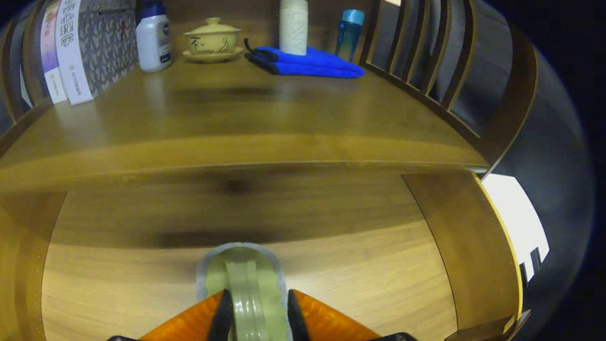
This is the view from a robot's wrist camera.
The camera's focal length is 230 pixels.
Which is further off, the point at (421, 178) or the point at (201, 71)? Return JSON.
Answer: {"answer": "point at (421, 178)"}
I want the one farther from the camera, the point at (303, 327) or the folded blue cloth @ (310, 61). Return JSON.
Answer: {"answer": "folded blue cloth @ (310, 61)"}
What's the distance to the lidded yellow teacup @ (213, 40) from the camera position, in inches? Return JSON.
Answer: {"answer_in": 9.0}
